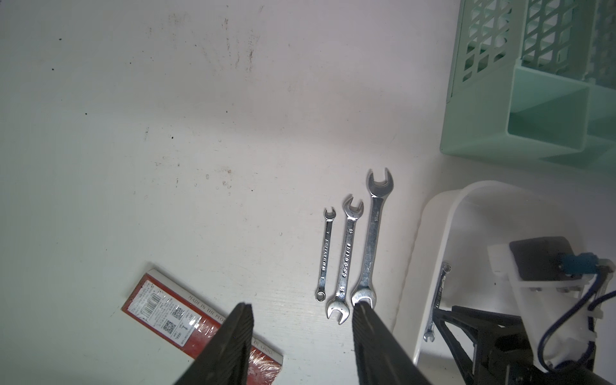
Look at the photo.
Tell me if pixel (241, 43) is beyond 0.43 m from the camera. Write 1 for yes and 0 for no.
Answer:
0
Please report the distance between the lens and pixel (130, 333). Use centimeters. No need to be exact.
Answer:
About 26 cm.
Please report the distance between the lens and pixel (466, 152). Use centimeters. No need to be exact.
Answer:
About 27 cm.
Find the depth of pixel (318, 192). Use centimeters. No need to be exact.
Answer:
About 28 cm.
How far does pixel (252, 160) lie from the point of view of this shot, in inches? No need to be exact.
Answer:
About 11 in.
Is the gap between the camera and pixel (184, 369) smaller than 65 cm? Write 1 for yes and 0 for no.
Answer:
1
